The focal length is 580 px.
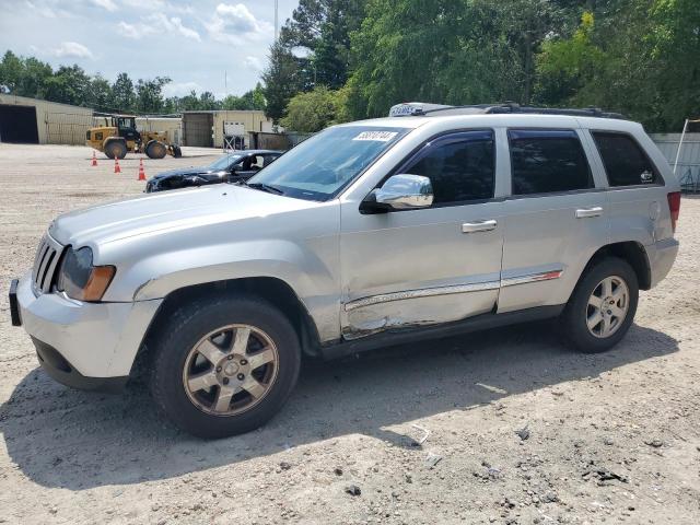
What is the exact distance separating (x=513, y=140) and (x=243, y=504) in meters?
3.04

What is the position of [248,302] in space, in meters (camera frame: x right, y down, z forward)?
(-0.57, 0.23, 3.30)

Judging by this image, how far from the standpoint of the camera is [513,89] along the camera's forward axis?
3206cm

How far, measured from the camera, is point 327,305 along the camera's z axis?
11.6 feet

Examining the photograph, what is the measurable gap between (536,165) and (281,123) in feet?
164

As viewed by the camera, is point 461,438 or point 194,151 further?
point 194,151

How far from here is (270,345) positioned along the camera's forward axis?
134 inches

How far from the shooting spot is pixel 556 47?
29359 mm

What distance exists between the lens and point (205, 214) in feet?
11.1

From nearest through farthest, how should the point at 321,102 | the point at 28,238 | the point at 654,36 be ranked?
1. the point at 28,238
2. the point at 654,36
3. the point at 321,102

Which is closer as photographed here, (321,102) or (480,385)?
(480,385)

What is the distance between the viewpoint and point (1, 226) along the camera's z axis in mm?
10391

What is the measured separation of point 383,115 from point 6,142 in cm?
4538

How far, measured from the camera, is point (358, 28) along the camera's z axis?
56.2m

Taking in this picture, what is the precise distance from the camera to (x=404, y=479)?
9.97ft

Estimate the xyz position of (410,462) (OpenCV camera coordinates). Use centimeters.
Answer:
(33, 110, 320)

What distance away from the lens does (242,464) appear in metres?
3.16

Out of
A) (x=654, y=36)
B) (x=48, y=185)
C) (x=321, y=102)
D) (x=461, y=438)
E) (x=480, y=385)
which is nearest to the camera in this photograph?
(x=461, y=438)

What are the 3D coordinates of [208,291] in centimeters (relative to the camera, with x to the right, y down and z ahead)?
(-81, 17, 332)

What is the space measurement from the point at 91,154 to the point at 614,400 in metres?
43.4

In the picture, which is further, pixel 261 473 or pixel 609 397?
pixel 609 397

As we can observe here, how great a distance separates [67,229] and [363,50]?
35381 mm

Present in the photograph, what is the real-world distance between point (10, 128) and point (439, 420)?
6775cm
